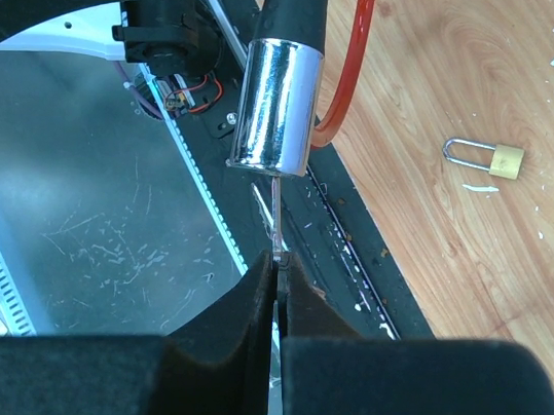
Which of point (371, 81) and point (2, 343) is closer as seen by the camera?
point (2, 343)

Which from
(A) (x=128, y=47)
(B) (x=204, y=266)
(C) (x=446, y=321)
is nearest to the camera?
(A) (x=128, y=47)

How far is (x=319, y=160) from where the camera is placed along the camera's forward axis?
1.650 feet

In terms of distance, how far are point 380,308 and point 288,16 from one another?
402mm

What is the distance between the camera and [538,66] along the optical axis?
40.6 cm

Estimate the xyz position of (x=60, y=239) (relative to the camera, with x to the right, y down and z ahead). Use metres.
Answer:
(-0.296, 0.044, 0.618)

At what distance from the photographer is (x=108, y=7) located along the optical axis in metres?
0.387

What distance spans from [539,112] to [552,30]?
7.7cm

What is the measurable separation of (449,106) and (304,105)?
0.353 m

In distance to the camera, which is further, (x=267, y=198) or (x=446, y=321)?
(x=267, y=198)

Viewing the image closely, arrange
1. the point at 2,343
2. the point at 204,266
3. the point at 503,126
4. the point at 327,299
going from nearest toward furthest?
1. the point at 2,343
2. the point at 503,126
3. the point at 327,299
4. the point at 204,266

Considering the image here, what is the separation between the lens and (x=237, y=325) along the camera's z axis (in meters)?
0.085

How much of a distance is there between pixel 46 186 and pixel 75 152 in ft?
0.225

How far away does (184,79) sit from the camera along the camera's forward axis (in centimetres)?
52.9

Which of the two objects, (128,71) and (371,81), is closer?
(371,81)

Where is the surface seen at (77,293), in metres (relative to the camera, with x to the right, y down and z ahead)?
(-0.270, 0.117, 0.613)

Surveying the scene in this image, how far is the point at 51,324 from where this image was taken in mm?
633

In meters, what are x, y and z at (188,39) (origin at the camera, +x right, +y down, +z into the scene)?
(-0.080, -0.152, 0.403)

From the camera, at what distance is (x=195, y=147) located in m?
0.536

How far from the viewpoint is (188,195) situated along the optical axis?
1.782ft

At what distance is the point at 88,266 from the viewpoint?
60.3 cm

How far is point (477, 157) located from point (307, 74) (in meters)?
0.353

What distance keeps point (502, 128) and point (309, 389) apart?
45.4cm
